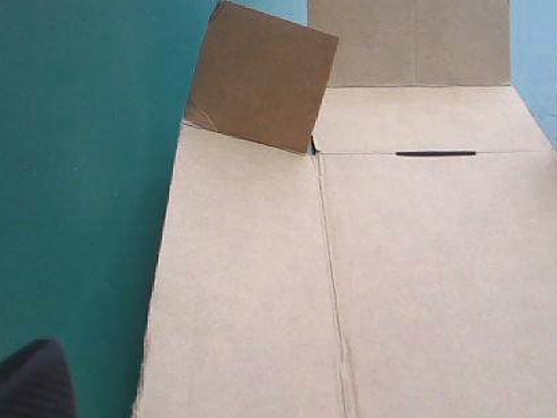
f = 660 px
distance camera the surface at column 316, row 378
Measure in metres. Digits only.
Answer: 0.33
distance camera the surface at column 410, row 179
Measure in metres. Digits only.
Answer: 0.46
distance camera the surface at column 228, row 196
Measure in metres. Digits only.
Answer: 0.42
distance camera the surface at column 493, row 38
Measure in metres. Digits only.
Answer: 0.54
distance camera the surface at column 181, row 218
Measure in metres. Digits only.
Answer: 0.40
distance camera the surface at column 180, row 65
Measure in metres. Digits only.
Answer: 0.59
